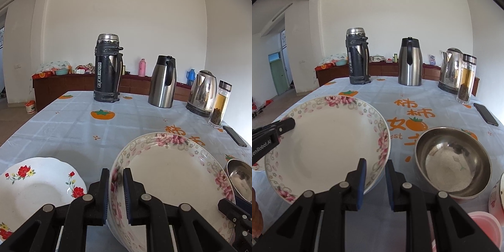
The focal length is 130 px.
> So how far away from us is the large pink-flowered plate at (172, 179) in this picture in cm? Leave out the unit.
14.2
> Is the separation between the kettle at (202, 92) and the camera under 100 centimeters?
yes
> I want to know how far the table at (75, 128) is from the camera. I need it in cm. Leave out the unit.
36.0
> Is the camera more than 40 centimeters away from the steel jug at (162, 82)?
yes
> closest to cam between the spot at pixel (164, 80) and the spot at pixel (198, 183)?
spot at pixel (198, 183)
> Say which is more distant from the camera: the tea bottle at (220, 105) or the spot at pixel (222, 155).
tea bottle at (220, 105)
